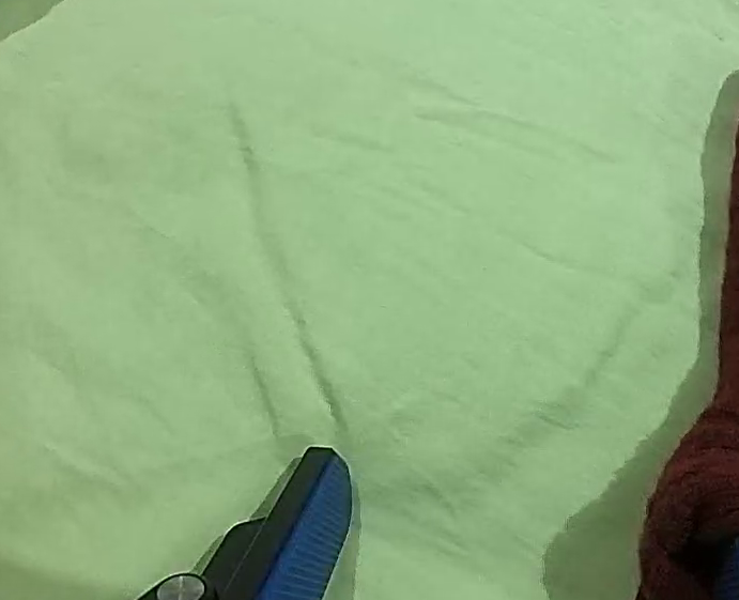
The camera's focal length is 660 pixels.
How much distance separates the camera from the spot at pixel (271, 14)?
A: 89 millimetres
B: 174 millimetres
B
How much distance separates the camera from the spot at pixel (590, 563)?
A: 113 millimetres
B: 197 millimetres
A
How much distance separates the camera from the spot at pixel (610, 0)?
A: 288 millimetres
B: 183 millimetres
B
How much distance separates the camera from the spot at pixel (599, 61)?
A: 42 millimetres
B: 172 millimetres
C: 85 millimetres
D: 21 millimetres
B
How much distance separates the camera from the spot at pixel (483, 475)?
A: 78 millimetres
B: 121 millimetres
B
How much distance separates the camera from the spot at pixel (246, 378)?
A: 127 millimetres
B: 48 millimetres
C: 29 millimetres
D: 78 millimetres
A
